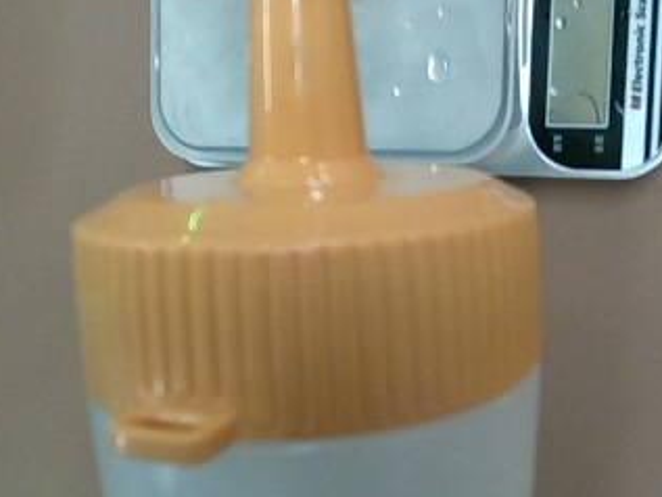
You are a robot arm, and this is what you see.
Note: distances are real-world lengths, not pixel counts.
As the crow flies, the point at x=629, y=149 to the point at x=301, y=406 is 8.8 inches.
The scene depth at the point at x=560, y=389 is 11.8 inches.
The distance from the camera to the point at x=629, y=149 comes out to 10.4 inches.
Checking the point at x=301, y=406 against the point at x=502, y=297, the one with less depth is the point at x=301, y=406.
The point at x=113, y=385 is at a depth of 3.1 inches.
The point at x=610, y=157 lies at roughly 10.5 inches from the camera.
The distance from the point at x=502, y=297 to the point at x=113, y=385 is 7.8 inches.
